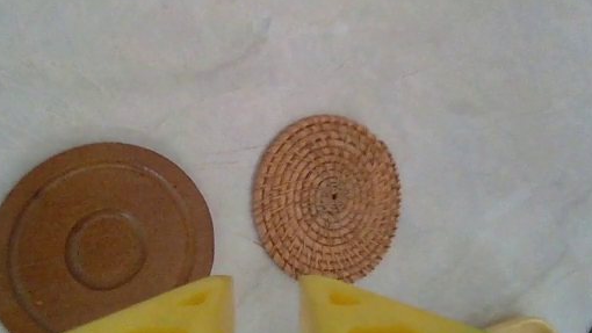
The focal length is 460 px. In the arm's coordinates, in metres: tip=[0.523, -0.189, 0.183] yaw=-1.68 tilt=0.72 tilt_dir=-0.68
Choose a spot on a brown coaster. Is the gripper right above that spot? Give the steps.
Brown coaster: pixel (105, 229)
Where the gripper would land: (133, 234)
Offset right in the image ~ -0.014 m
Offset up in the image ~ 0.003 m
Image right, in the arm's axes = (cos(yaw), sin(yaw)) = (cos(-1.68), sin(-1.68)) = (-0.109, -0.994)
Image up, in the arm's axes = (-sin(yaw), cos(yaw)) = (0.994, -0.109)
Move = offset right * image right + offset up * image up = -0.014 * (-0.109, -0.994) + 0.003 * (0.994, -0.109) = (0.005, 0.014) m
New position = tip + move = (0.523, -0.189) + (0.005, 0.014) = (0.528, -0.175) m
Length of the move = sqrt(0.005**2 + 0.014**2) = 0.015 m
Lined up (within 0.02 m)? 0.015 < 0.02, so yes
